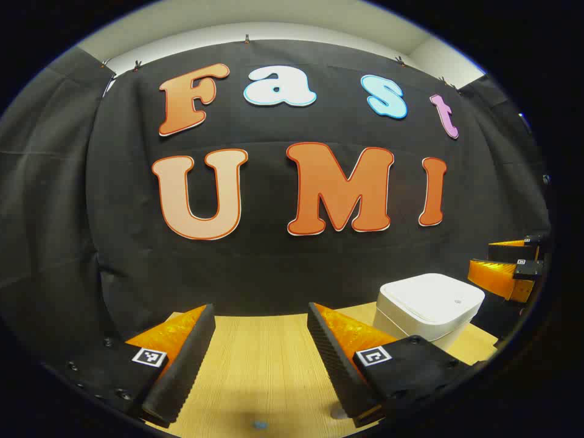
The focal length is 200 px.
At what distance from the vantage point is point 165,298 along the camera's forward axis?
50.5cm

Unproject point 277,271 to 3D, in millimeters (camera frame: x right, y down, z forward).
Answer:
(-41, 177, 556)

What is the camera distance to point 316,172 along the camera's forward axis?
514 mm

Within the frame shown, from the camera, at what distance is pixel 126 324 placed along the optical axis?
425mm

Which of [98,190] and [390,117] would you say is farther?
[390,117]

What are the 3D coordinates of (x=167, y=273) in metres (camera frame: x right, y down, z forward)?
(-0.386, 0.198, 0.500)

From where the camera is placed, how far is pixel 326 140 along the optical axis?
506 mm

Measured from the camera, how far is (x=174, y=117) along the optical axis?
431 mm

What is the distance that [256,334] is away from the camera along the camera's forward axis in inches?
19.63

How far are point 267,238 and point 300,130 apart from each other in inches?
14.06

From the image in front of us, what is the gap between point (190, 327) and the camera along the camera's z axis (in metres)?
0.089

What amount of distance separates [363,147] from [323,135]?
132 mm

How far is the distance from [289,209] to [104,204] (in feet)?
1.889

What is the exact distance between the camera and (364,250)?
59.1cm

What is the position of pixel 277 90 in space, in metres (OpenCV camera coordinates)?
(-0.022, -0.437, 0.468)

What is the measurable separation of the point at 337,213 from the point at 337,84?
491 millimetres

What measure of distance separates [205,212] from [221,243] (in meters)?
0.107

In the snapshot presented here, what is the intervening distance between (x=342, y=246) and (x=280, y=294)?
0.254 meters

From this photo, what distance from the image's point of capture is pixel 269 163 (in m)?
0.495
